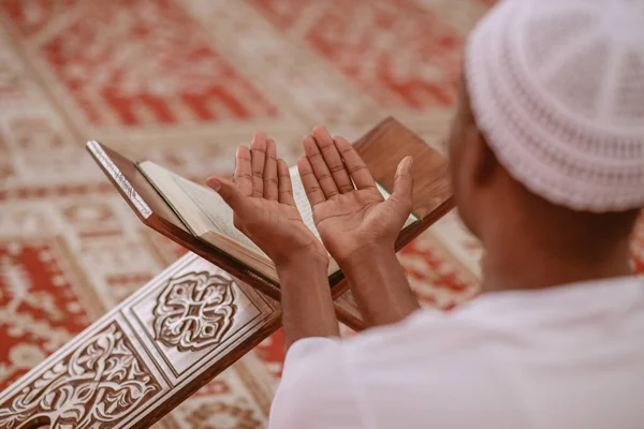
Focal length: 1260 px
* **the open book real-world length:** 0.3 meters
* **the open book z distance from camera:** 1.6 meters
